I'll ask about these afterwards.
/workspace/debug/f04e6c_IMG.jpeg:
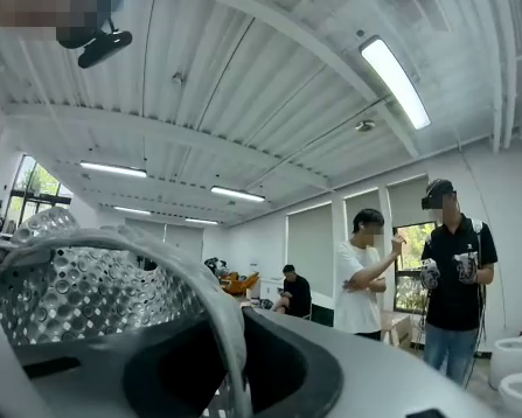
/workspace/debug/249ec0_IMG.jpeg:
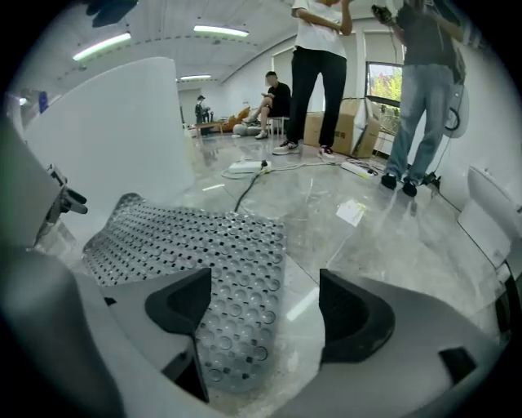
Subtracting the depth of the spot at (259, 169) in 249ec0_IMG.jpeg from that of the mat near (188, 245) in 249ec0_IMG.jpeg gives -0.36 meters.
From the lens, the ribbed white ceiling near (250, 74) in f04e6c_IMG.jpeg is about 1.42 meters away.
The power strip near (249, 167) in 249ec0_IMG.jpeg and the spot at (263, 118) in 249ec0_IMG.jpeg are 1.83 meters apart.
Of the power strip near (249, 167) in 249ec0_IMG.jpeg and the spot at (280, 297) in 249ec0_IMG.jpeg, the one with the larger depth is the power strip near (249, 167) in 249ec0_IMG.jpeg.
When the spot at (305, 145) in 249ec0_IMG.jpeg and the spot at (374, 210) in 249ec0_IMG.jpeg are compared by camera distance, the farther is the spot at (305, 145) in 249ec0_IMG.jpeg.
